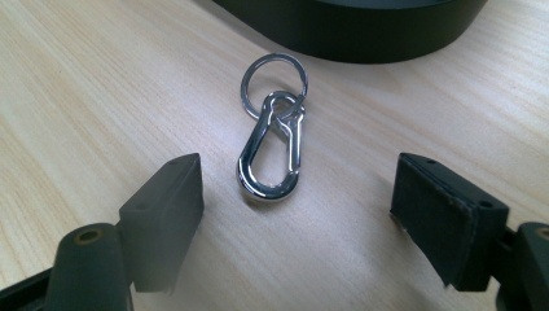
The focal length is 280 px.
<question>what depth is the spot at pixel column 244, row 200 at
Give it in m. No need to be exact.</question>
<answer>0.11</answer>
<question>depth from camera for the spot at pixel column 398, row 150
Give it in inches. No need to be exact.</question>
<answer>5</answer>
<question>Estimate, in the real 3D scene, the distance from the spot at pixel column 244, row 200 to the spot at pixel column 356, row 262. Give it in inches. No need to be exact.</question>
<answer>2</answer>
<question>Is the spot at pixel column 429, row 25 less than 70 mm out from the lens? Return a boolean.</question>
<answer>false</answer>
